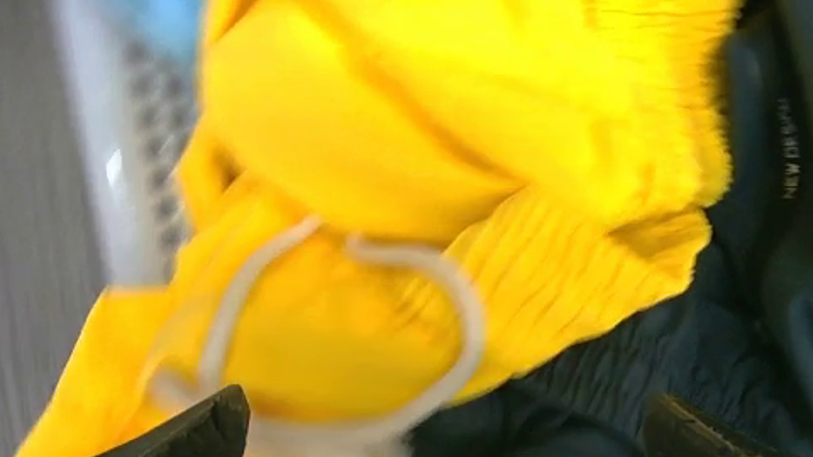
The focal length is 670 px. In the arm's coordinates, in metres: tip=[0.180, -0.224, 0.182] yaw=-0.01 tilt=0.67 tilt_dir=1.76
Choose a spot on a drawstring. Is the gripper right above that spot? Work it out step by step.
Drawstring: pixel (327, 445)
Going straight down, the gripper lands at: (470, 365)
Error right in the image ≈ -0.038 m
Error up in the image ≈ -0.022 m
Image right, in the arm's axes = (cos(yaw), sin(yaw)) = (cos(-0.01), sin(-0.01)) = (1.000, -0.010)
Image up, in the arm's axes = (-sin(yaw), cos(yaw)) = (0.010, 1.000)
Move = error right × image right + error up × image up = -0.038 × (1.000, -0.010) + (-0.022) × (0.010, 1.000) = (-0.038, -0.022) m
Goal = tip + move = (0.180, -0.224) + (-0.038, -0.022) = (0.142, -0.246) m
Length of the move = √((-0.038)² + (-0.022)²) = 0.044 m
Lined up (within 0.02 m)? 0.044 ≥ 0.02, so no
